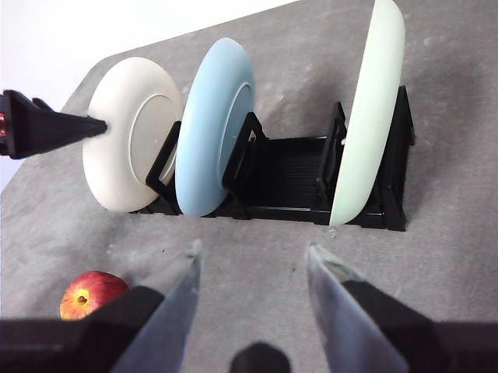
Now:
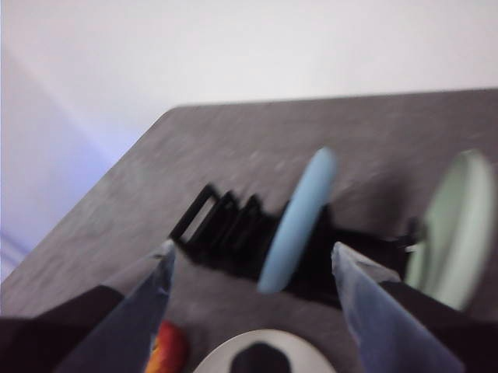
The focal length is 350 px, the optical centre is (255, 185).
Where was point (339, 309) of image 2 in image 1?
[280, 220]
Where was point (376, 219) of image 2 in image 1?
[311, 124]
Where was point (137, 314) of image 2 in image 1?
on the gripper
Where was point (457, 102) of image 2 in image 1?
out of view
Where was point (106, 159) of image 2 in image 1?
hidden
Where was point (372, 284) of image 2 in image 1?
on the gripper
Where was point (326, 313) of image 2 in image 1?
[266, 228]
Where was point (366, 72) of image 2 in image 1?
out of view
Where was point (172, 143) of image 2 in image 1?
hidden
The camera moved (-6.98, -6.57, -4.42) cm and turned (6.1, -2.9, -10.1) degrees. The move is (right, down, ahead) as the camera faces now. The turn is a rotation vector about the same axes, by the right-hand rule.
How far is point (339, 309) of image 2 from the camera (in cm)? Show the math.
In image 1: (280, 220)
Lens distortion: small
Corrected for the turn = (280, 220) rotated by (-6.1, 2.9, 10.1) degrees = (288, 264)
Parallax in x = 288 - 339 = -51 px
Pixels from centre = 288 - 255 = 33 px
Depth = (focal length * move right - pixels from centre * move ahead) / parallax = (350 * (-6.98) - 33 * (-4.42)) / (-51) = (-2443 - (-145.86)) / (-51) = -2297.14 / (-51) = 45.0 cm
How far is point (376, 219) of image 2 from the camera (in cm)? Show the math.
In image 1: (311, 124)
Lens distortion: small
Corrected for the turn = (311, 124) rotated by (-6.1, 2.9, 10.1) degrees = (335, 173)
Parallax in y = 173 - 219 = -46 px
Pixels from centre = 173 - 185 = -12 px
Depth = (focal length * move down - pixels from centre * move ahead) / parallax = (350 * (-6.57) - (-12) * (-4.42)) / (-46) = (-2299.5 - 53.04) / (-46) = -2352.54 / (-46) = 51.1 cm
